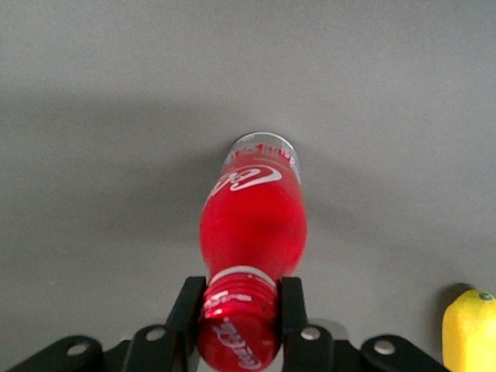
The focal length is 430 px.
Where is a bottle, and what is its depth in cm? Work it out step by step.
Position in the image: (249, 222)
Endpoints: (202, 254), (302, 254)
Apparent span = 302 − 202 = 100 px
Real span ≈ 4.3 cm
Depth = focal length × real span ÷ apparent span = 430 × 4.3 ÷ 100 = 18.5 cm
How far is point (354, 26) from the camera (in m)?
0.283
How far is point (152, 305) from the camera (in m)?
0.338
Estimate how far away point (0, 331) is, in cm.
34.7
